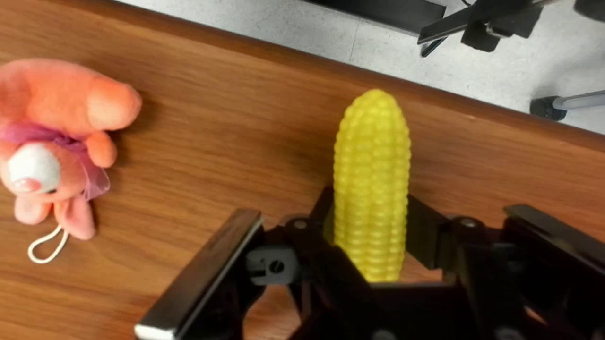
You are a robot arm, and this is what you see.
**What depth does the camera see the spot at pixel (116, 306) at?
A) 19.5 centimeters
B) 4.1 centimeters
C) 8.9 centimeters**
A

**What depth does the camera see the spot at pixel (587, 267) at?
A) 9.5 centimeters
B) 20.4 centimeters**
A

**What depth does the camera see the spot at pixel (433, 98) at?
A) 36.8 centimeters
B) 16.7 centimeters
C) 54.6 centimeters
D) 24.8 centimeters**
B

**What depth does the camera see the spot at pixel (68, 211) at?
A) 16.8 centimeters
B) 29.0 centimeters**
A

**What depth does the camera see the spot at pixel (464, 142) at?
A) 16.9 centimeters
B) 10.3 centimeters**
A

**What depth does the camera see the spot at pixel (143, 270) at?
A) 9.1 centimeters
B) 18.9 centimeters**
B

